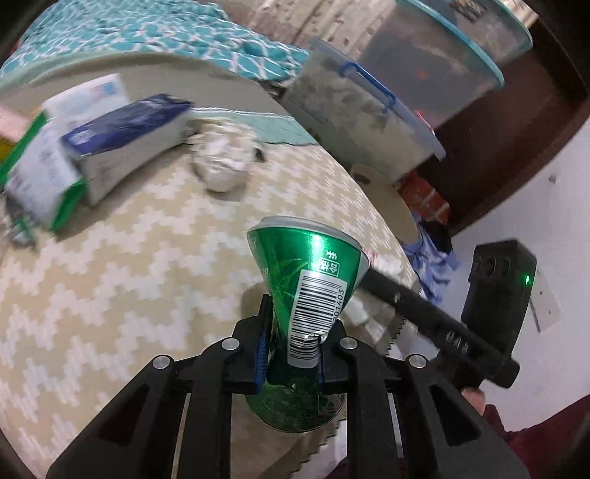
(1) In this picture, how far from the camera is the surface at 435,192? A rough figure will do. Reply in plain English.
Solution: Measured from the camera, the surface at 435,192 is 1.02 m away.
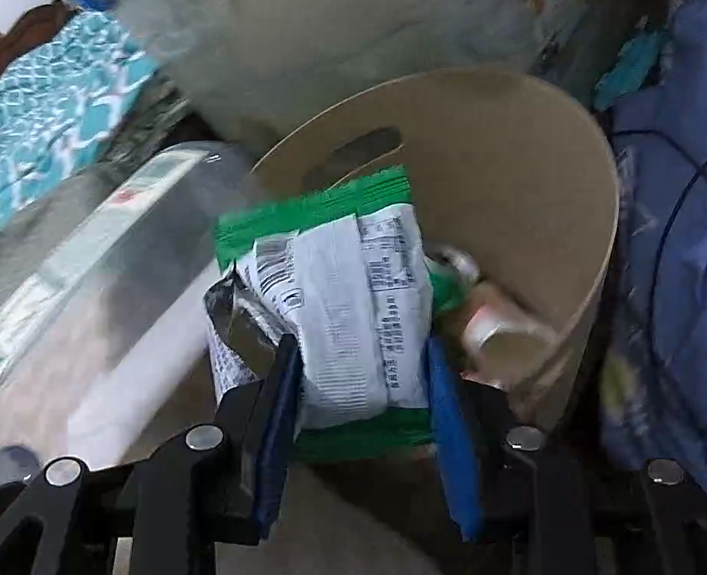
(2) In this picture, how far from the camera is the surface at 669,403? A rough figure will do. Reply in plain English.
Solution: Measured from the camera, the surface at 669,403 is 0.27 m away.
